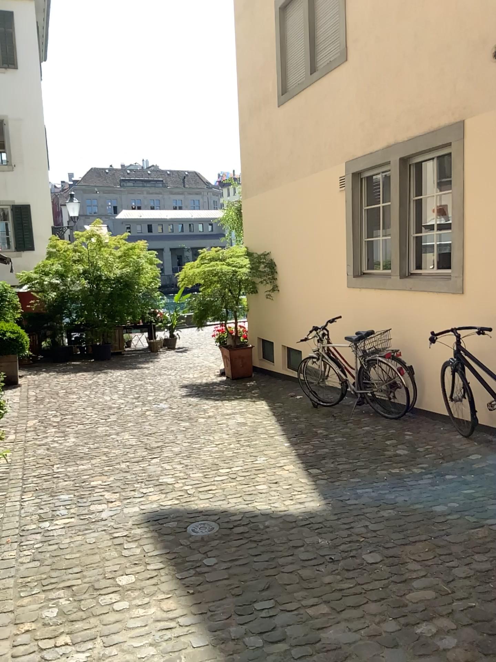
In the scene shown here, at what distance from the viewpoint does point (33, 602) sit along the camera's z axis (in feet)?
8.18

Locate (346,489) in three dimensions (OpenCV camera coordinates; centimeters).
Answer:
(67, 109, 378)

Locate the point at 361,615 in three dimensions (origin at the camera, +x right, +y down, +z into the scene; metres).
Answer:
(0.47, 1.18, 2.28)

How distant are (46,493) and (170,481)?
86 cm

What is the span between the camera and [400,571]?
2625 millimetres

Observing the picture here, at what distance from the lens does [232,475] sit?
4.08 meters

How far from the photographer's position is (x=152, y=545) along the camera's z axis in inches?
118

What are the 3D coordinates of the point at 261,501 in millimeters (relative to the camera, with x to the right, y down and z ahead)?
(77, 1114, 3566)

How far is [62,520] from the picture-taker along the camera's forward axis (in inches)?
135

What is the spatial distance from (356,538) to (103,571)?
4.38ft

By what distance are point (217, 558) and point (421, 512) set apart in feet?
4.31

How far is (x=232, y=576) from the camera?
263cm

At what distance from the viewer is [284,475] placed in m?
4.07

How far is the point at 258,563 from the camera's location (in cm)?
274

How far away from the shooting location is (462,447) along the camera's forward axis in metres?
4.64
